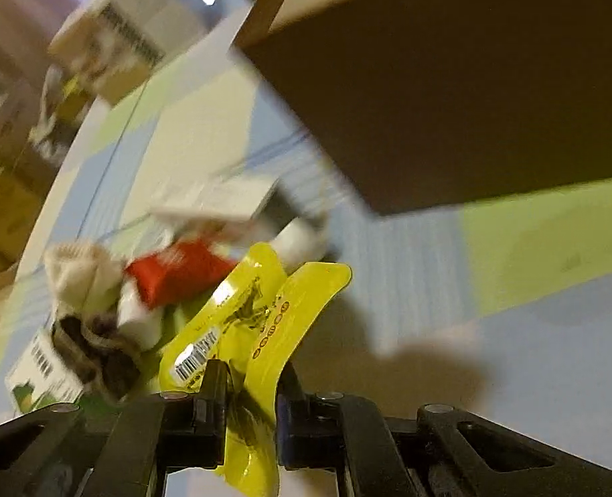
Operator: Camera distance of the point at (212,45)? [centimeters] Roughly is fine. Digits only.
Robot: 56
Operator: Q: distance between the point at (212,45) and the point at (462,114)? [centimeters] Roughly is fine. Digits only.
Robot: 46
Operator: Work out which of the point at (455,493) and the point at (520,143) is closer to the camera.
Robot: point at (455,493)
